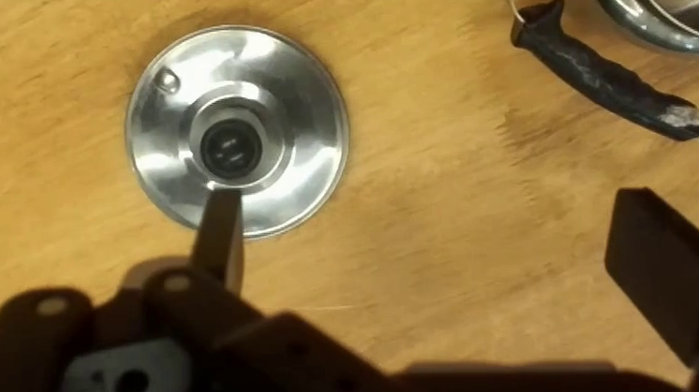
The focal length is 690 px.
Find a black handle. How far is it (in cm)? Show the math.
Location: (600, 77)
Edge pixels: (522, 10), (695, 136)
Size in pixels = sqrt((695 - 522)**2 + (136 - 10)**2) = 214 px
Real size ~ 7.8 cm
Distance from the camera = focal length * real size / size in pixels = 690 * 7.8 / 214 = 25.1 cm
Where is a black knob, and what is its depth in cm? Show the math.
Location: (229, 152)
Edge pixels: (201, 159), (259, 140)
Size in pixels = sqrt((259 - 201)**2 + (159 - 140)**2) = 61 px
Real size ~ 2.5 cm
Distance from the camera = focal length * real size / size in pixels = 690 * 2.5 / 61 = 28.3 cm
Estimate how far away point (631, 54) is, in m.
0.296
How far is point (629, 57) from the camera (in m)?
0.297
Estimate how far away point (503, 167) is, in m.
0.310
